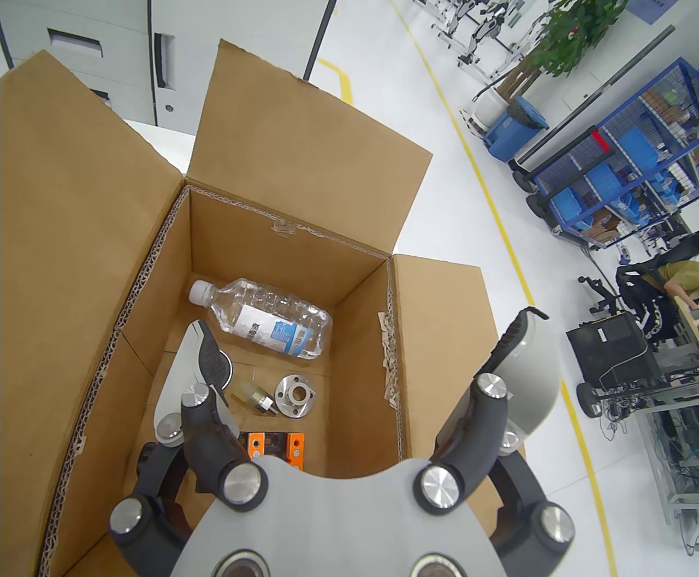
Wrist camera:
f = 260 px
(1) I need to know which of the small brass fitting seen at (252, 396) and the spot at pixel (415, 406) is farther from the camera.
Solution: That would be the small brass fitting seen at (252, 396).
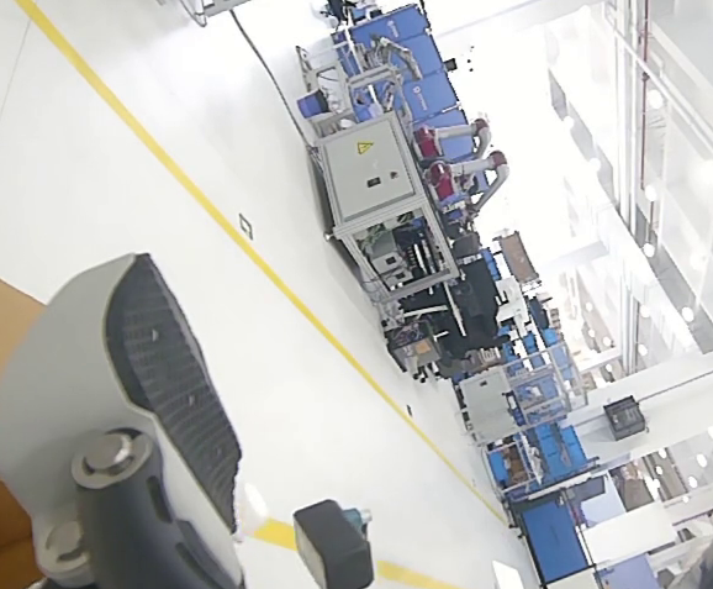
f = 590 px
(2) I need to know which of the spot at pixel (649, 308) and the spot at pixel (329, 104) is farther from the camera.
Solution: That would be the spot at pixel (649, 308).
